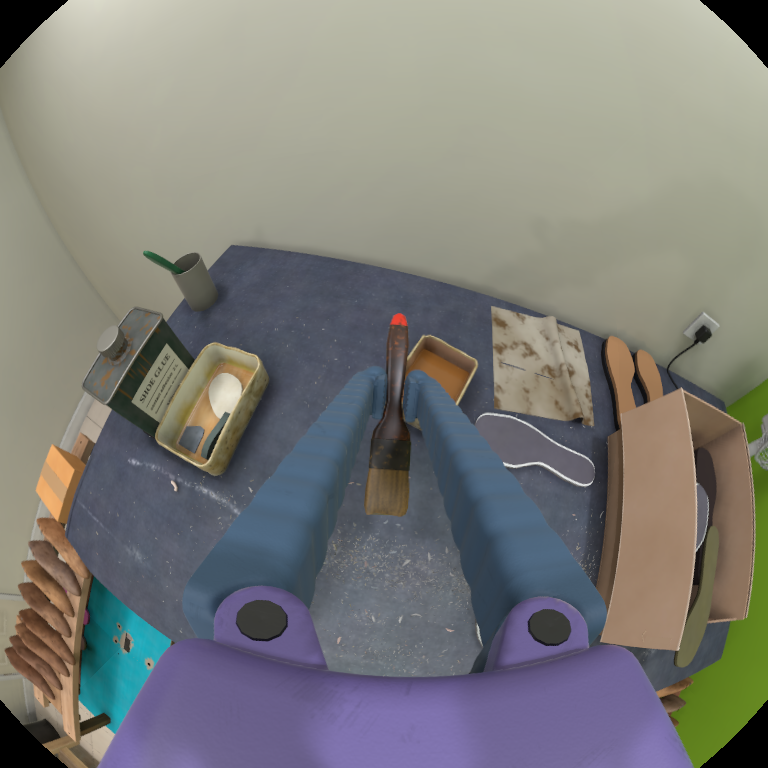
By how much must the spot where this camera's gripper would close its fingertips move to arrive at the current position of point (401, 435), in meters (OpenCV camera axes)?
(0.006, 0.043, -0.006)

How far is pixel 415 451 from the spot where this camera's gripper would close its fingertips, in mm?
166

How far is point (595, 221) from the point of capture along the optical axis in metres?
0.387

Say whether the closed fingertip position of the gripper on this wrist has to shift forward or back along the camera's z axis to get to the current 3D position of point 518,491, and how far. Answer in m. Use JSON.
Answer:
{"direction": "back", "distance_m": 0.205}

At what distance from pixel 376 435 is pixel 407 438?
3.1 cm

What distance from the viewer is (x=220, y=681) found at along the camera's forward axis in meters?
0.020

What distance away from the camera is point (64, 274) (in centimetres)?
89.5

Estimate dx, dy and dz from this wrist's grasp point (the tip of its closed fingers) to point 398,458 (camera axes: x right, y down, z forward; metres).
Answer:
(0.003, 0.064, -0.014)

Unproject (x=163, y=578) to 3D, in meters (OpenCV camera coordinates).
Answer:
(-0.341, 0.301, 0.304)

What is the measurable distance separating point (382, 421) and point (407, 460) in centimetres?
4.7

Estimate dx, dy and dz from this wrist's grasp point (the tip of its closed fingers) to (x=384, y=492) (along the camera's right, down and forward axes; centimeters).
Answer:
(-1.1, 9.6, -2.5)

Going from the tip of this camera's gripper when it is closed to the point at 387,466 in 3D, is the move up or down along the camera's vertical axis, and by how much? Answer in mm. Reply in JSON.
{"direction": "down", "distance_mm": 72}

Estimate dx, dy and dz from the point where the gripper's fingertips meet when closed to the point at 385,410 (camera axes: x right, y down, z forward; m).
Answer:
(-0.010, 0.018, 0.001)

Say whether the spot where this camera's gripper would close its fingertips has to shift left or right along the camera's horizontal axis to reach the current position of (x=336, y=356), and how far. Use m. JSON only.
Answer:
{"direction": "left", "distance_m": 0.093}

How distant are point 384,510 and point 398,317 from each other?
0.210 m

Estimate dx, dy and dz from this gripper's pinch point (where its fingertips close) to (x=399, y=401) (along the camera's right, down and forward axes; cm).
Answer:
(0.5, 0.9, 0.4)

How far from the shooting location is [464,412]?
47.2cm

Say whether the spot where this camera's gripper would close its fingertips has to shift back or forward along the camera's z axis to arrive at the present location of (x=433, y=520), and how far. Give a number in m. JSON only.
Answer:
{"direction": "forward", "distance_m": 0.085}

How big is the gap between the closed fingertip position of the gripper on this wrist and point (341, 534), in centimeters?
22.1

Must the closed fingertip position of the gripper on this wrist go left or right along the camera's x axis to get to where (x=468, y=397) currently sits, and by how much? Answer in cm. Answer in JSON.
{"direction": "right", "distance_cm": 12.9}
